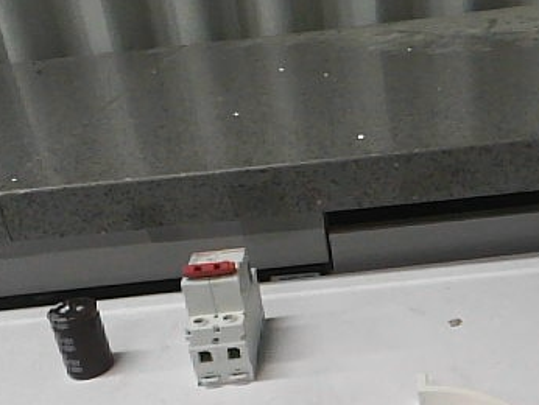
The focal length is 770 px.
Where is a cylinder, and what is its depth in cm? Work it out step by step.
Pixel: (77, 326)
Edges: (68, 299), (94, 376)
Apparent span = sqrt((94 - 68)**2 + (376 - 299)**2) = 81 px
Real span ~ 5.2 cm
Distance from the camera = focal length * real span / apparent span = 770 * 5.2 / 81 = 49.4 cm
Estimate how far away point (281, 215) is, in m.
0.567
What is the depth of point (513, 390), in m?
0.441
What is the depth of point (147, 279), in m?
0.601
